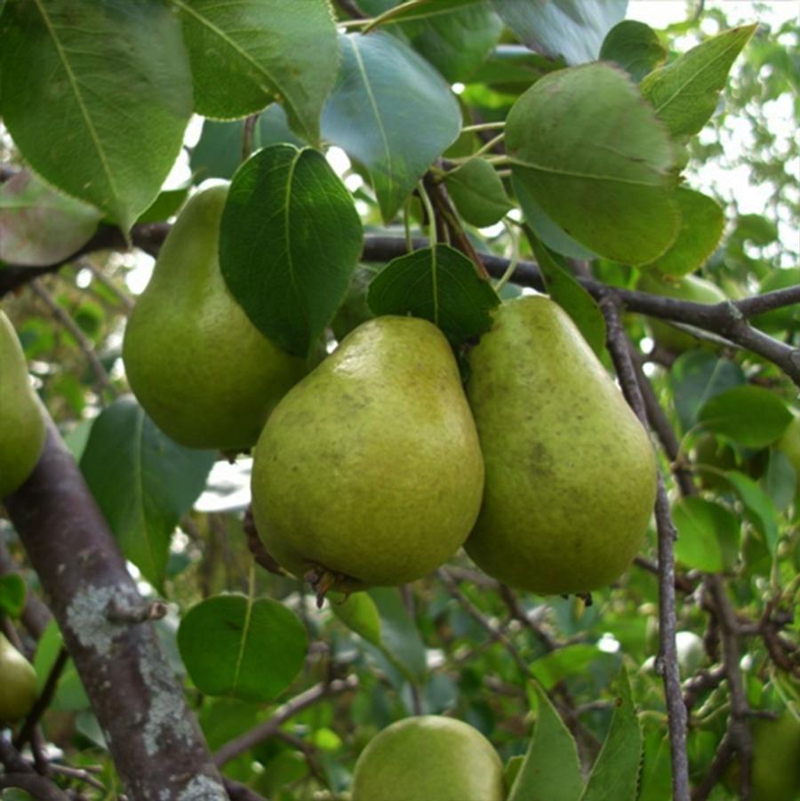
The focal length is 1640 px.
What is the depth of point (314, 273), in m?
0.520
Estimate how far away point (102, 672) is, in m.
0.596
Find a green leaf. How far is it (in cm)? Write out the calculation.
Pixel: (289, 243)
Edge pixels: (285, 145), (292, 353)
Size in pixels = sqrt((292 - 285)^2 + (353 - 145)^2) = 208 px
True size: about 6.6 cm
Depth = focal length * true size / size in pixels = 1640 * 6.6 / 208 = 52.0 cm
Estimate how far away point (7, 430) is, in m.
0.603
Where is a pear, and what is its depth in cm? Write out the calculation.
Pixel: (556, 456)
Edge pixels: (529, 296), (577, 592)
Size in pixels = sqrt((577 - 529)^2 + (592 - 296)^2) = 300 px
True size: about 9.3 cm
Depth = focal length * true size / size in pixels = 1640 * 9.3 / 300 = 50.8 cm
